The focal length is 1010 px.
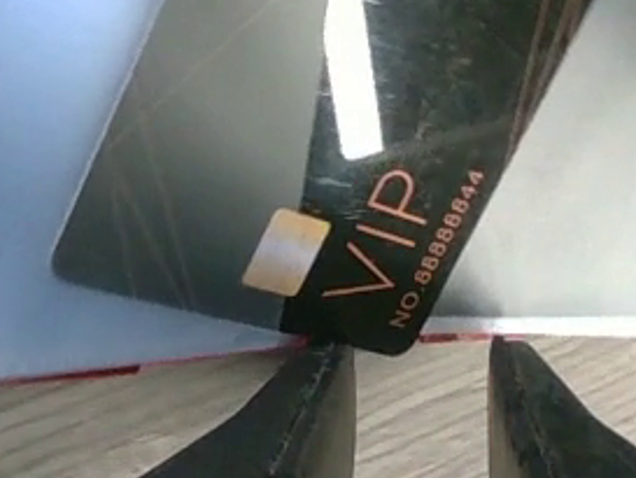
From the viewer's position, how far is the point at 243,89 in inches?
4.76

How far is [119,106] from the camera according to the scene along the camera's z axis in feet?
0.380

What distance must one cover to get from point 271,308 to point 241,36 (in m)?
0.037

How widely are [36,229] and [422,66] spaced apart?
50 millimetres

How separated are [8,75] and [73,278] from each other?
0.025 metres

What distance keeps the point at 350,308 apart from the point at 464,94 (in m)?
0.034

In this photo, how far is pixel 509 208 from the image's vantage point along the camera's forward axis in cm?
14.5

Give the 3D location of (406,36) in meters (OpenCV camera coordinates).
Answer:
(0.011, -0.025, 0.125)

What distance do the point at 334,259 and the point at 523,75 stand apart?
36 mm

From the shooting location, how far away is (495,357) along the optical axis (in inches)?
5.12

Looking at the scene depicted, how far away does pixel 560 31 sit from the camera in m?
0.132

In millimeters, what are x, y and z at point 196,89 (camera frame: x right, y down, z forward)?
(-14, -17, 119)

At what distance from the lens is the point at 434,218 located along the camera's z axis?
5.46 inches

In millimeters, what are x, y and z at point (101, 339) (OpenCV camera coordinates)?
(-26, 12, 126)

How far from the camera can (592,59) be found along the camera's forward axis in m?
0.137

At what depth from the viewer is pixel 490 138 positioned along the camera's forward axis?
0.447ft

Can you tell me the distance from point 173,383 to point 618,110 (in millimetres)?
74

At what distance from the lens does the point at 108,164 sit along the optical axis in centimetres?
11.8
